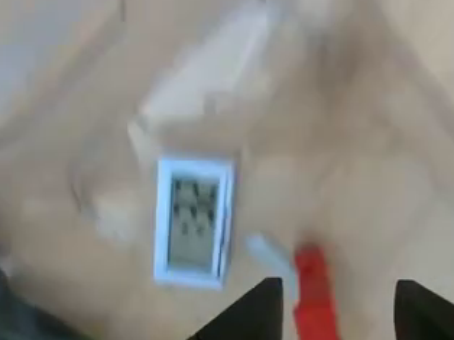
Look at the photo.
At its longest, the small display measures roughly 2.5 inches.
Between the small display seen at x=191, y=222 and the red block seen at x=315, y=333, the distance is 3.2 inches.
Width-wise, the small display comes in at 1.4 inches.
